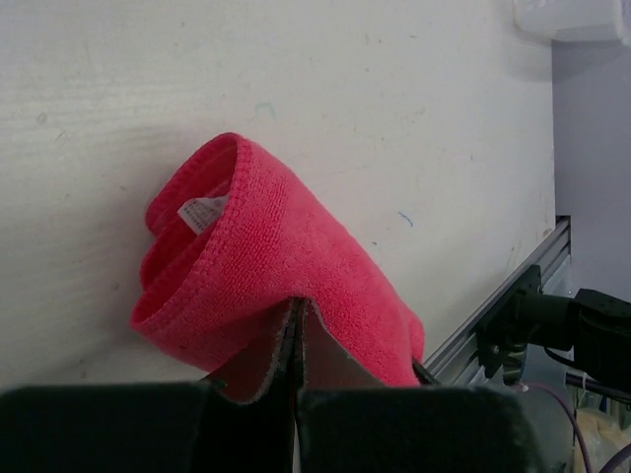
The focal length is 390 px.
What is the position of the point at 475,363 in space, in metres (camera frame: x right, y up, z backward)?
(0.168, -0.135, -0.417)

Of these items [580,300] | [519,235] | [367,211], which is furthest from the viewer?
[519,235]

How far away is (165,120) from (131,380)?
4.45 inches

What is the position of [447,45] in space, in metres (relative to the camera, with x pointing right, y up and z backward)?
(0.112, 0.173, -0.341)

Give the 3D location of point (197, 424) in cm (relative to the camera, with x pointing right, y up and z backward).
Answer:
(-1.0, -1.5, -3.2)

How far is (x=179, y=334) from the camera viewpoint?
0.394ft

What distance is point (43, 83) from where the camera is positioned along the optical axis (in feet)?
0.443

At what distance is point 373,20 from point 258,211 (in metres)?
0.211

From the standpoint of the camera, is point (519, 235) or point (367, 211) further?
point (519, 235)

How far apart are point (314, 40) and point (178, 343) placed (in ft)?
0.618

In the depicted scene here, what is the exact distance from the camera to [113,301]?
0.512 ft

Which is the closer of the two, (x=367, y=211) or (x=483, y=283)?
(x=367, y=211)

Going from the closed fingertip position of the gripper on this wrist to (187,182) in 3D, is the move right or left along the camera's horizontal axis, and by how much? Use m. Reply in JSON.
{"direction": "left", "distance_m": 0.045}

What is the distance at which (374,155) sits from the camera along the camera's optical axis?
0.898ft

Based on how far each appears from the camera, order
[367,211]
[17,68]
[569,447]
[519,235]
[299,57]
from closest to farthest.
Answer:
[17,68] → [299,57] → [367,211] → [519,235] → [569,447]

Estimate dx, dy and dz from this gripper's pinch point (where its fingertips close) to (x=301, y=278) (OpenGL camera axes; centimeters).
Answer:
(0.1, 1.1, 1.8)

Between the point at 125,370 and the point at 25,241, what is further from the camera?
the point at 125,370

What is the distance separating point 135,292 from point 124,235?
25mm

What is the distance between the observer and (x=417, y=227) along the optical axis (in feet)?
1.057

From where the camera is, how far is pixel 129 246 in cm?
15.9

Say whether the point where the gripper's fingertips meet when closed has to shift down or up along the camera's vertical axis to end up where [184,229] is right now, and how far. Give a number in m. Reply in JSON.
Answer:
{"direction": "up", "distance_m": 0.028}

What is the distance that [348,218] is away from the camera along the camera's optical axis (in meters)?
0.258

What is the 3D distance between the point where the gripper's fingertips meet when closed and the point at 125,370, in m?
0.082

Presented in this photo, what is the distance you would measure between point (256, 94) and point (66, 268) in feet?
0.397

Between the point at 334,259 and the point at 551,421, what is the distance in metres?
0.676

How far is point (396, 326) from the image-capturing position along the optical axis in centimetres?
15.9

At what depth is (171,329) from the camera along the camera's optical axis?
4.67 inches
